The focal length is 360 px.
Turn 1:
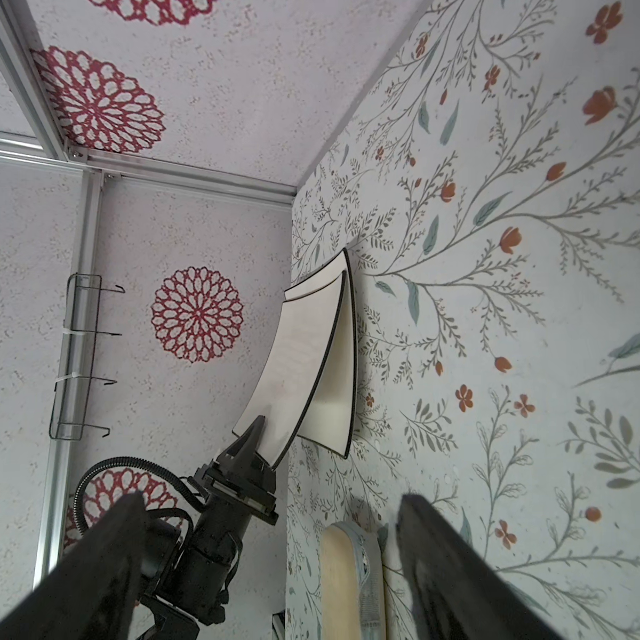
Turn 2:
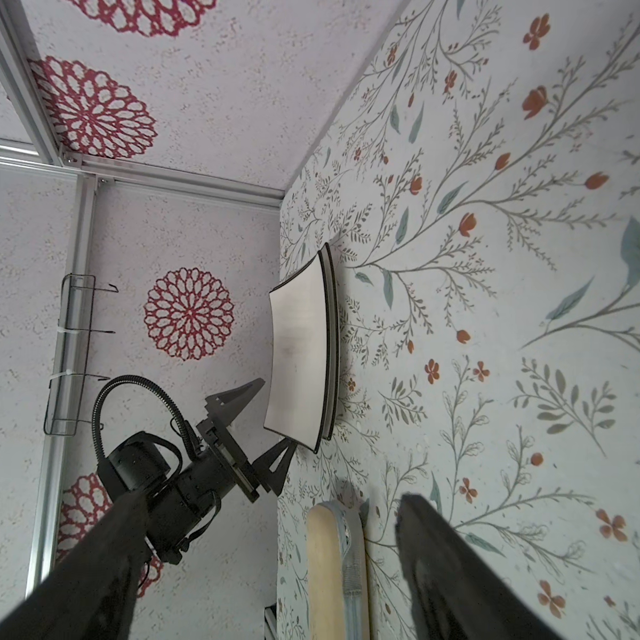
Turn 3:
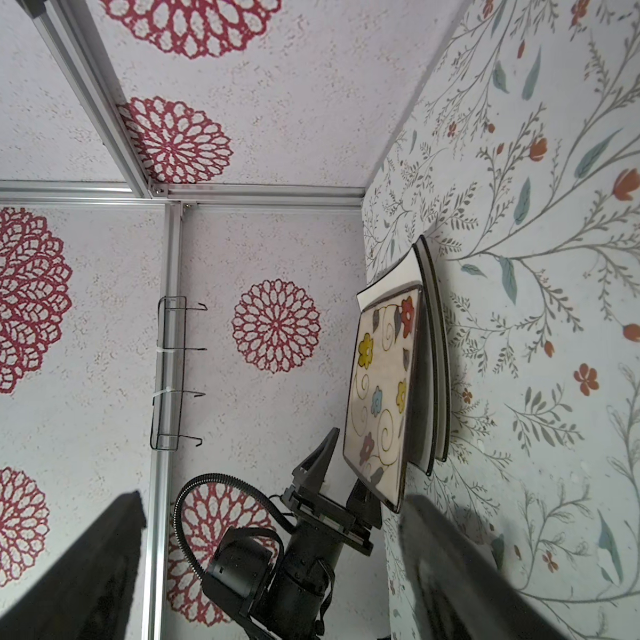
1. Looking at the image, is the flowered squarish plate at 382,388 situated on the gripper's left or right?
right
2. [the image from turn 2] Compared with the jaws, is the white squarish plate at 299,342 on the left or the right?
right
